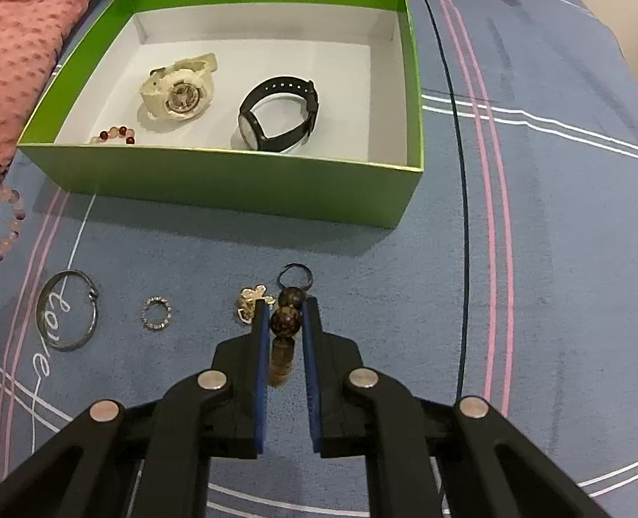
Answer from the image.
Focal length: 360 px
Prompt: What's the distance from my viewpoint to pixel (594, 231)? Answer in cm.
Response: 23.7 cm

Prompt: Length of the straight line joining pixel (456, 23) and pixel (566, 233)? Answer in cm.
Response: 25.9 cm

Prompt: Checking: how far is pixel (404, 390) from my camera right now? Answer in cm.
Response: 8.0 cm

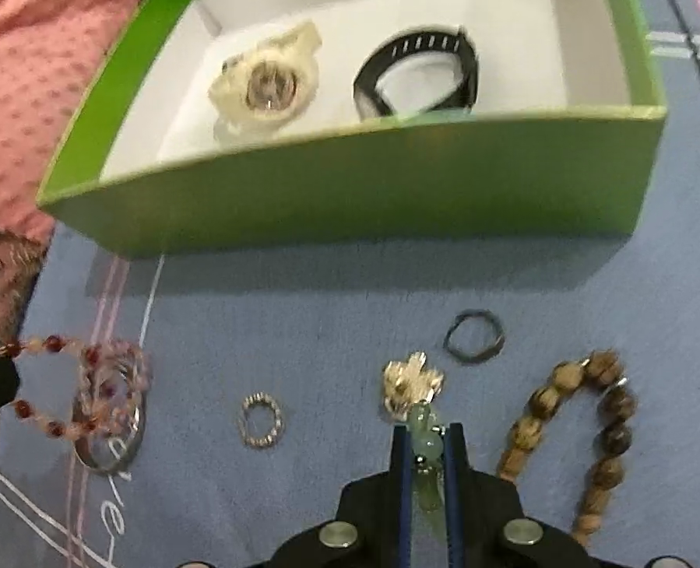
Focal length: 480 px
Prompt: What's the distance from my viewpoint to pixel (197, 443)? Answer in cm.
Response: 20.4 cm

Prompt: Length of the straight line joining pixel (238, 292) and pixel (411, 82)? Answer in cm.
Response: 13.7 cm

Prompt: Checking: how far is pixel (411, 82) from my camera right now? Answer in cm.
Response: 23.5 cm

